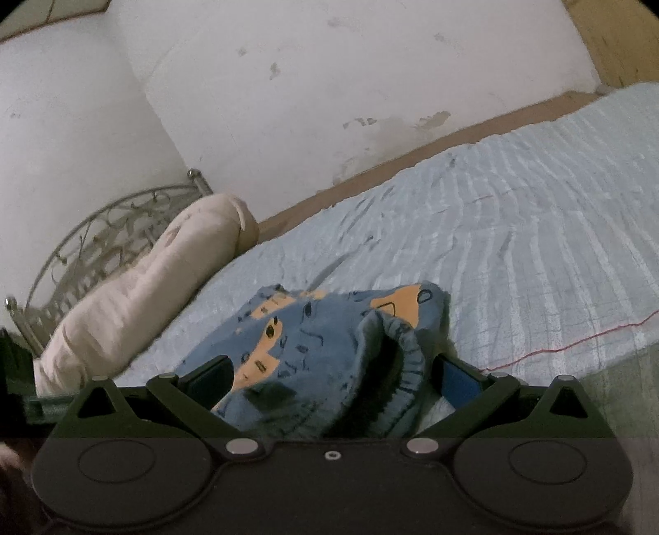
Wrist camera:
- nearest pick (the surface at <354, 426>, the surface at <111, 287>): The surface at <354, 426>
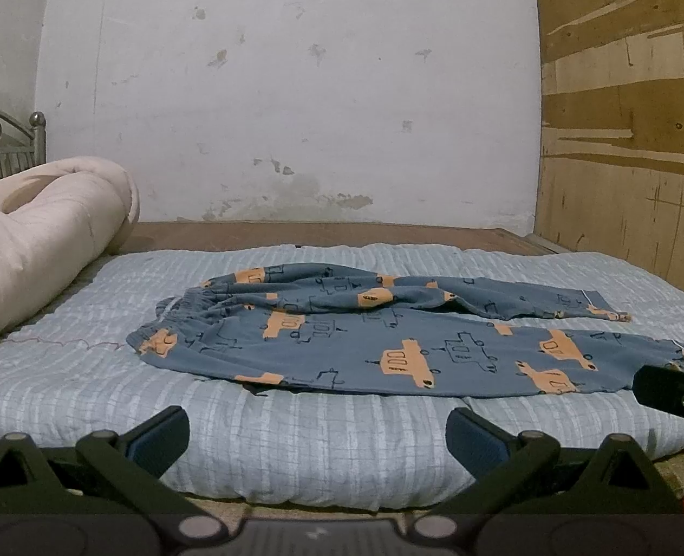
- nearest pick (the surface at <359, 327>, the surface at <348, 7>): The surface at <359, 327>
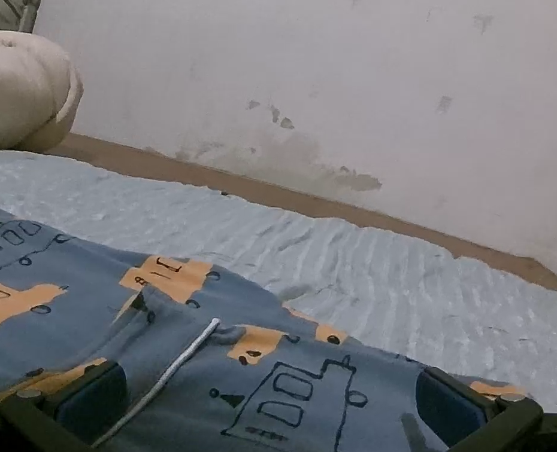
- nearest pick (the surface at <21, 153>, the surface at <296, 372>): The surface at <296, 372>
